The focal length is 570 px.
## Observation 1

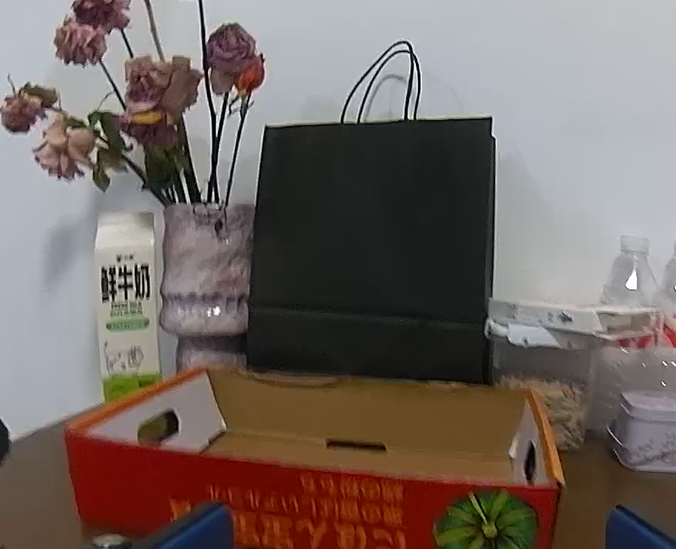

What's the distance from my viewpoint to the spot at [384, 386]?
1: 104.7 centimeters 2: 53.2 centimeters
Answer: 2: 53.2 centimeters
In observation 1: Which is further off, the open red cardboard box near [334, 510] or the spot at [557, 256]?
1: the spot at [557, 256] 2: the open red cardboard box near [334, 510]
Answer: 1: the spot at [557, 256]
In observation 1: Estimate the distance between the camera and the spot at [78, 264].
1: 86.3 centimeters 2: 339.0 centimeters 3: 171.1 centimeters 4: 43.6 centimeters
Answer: 1: 86.3 centimeters
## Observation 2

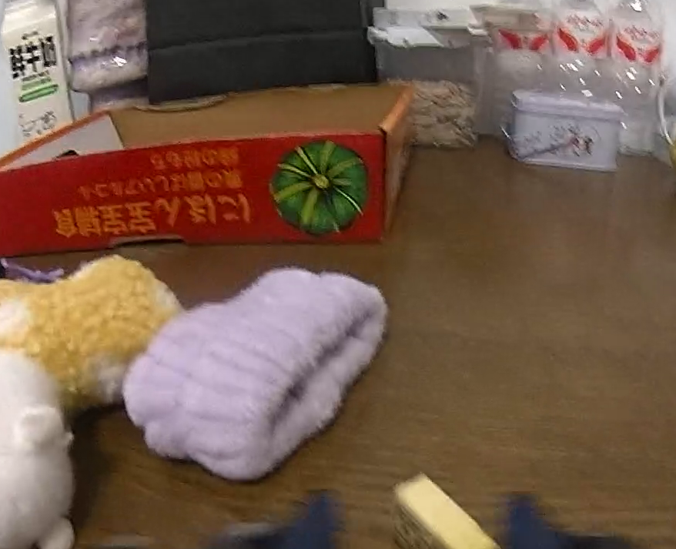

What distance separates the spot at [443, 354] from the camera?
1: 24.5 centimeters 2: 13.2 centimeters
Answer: 1: 24.5 centimeters
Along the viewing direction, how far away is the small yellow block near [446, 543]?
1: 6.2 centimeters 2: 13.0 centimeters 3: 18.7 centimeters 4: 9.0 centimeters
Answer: 2: 13.0 centimeters
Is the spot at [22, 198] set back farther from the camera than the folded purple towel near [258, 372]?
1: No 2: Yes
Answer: 2: Yes
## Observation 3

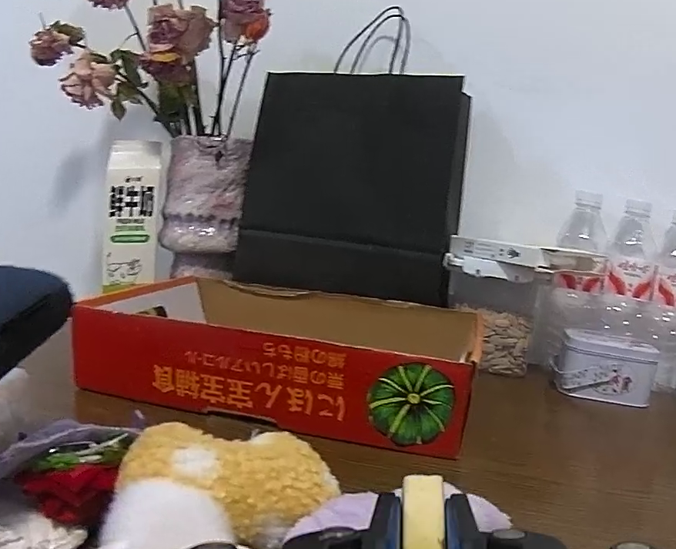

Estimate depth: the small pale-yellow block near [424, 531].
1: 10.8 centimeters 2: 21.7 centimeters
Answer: 1: 10.8 centimeters
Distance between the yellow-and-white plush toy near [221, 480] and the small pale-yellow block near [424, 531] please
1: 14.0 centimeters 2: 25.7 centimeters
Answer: 1: 14.0 centimeters
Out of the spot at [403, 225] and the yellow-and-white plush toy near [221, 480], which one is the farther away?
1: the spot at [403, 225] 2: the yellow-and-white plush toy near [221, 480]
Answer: 1: the spot at [403, 225]
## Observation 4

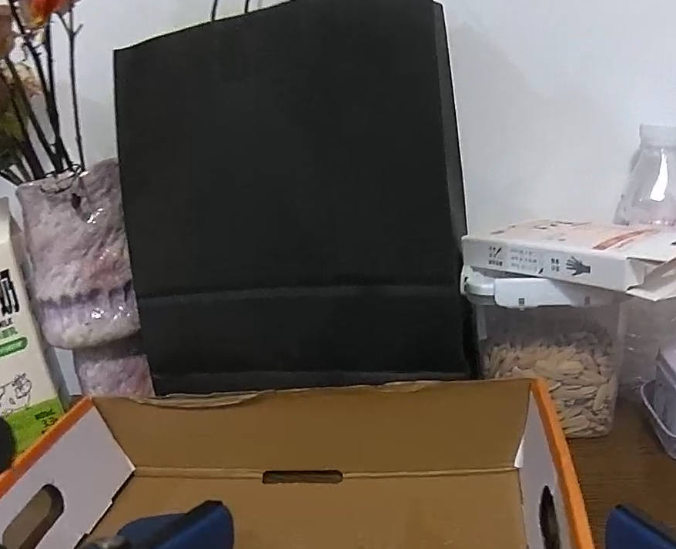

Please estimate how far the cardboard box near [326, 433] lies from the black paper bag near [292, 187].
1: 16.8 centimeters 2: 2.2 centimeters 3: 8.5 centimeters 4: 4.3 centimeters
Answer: 1: 16.8 centimeters
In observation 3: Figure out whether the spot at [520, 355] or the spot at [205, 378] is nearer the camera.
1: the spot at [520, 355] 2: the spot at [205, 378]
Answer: 2: the spot at [205, 378]
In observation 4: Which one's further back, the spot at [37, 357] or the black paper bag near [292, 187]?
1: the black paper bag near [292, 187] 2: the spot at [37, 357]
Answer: 2: the spot at [37, 357]
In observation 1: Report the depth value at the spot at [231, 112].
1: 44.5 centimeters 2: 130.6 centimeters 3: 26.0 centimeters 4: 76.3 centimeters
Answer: 4: 76.3 centimeters
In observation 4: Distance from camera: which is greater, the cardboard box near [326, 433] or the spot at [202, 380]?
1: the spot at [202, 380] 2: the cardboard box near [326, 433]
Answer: 1: the spot at [202, 380]
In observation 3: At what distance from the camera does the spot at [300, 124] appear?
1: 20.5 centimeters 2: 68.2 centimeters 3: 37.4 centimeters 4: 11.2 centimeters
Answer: 2: 68.2 centimeters
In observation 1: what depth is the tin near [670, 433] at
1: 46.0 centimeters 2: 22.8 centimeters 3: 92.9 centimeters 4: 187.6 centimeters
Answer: 1: 46.0 centimeters
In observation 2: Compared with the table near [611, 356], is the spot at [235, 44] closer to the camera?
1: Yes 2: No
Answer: 2: No
